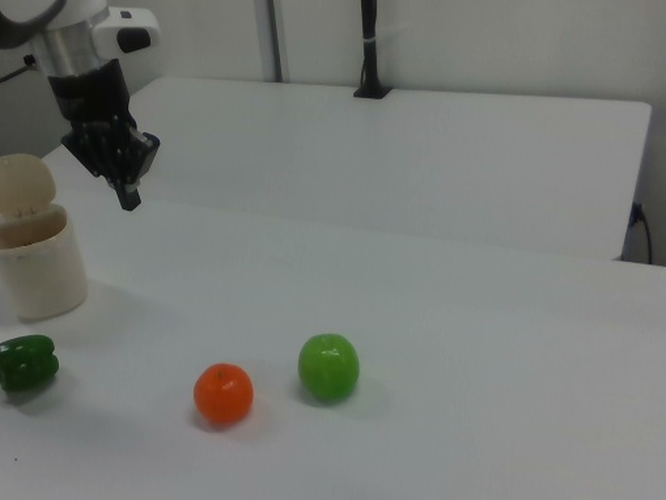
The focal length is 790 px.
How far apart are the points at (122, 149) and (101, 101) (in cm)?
6.5
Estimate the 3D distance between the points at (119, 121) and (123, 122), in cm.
0.5
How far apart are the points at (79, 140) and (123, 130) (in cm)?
8.4
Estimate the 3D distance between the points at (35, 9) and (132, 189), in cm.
25.4
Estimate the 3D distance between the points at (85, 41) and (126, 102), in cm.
8.6
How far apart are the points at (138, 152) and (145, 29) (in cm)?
12.9
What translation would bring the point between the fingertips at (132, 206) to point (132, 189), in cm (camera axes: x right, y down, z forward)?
0.4, -1.8, -2.4
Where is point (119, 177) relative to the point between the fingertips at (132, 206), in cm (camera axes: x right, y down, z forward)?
-0.8, -3.0, -4.0
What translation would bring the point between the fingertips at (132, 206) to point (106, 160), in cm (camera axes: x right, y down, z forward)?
-2.3, -4.9, -4.2
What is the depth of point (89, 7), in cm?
77.0
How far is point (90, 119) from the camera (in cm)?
82.5
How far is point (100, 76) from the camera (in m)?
0.806
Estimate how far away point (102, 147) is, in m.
0.865
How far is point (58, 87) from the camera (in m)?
0.813
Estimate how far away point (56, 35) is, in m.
0.767
